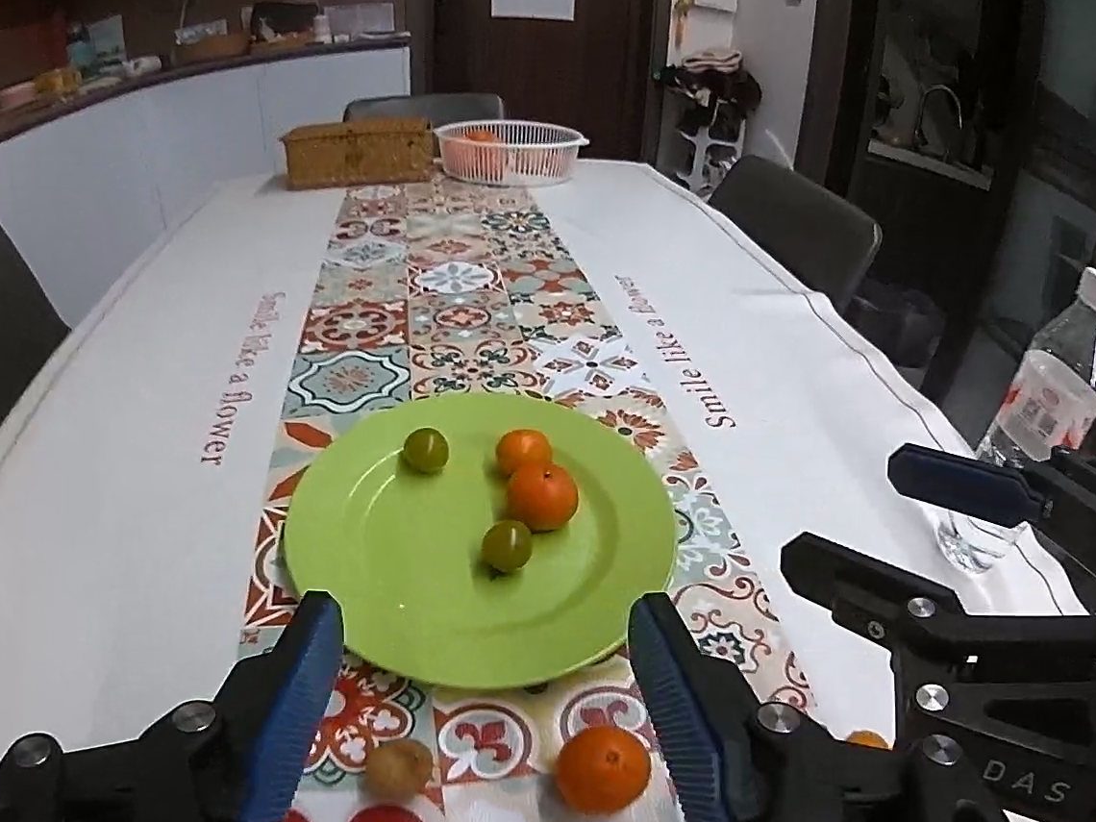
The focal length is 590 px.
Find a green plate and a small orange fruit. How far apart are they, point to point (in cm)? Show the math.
Green plate: pixel (383, 535), depth ~ 33.2 cm
Small orange fruit: pixel (601, 768), depth ~ 20.5 cm
Offset in the image plane ~ 12.9 cm
Depth offset = 33.2 - 20.5 = 12.7 cm
Distance = sqrt(offset in the image plane**2 + depth offset**2) = sqrt(12.9**2 + 12.7**2) = 18.1 cm
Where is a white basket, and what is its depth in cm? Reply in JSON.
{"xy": [532, 152], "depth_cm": 85.9}
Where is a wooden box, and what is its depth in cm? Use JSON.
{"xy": [361, 152], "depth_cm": 88.1}
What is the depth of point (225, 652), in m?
0.274
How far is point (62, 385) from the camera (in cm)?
46.5
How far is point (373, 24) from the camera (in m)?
1.613
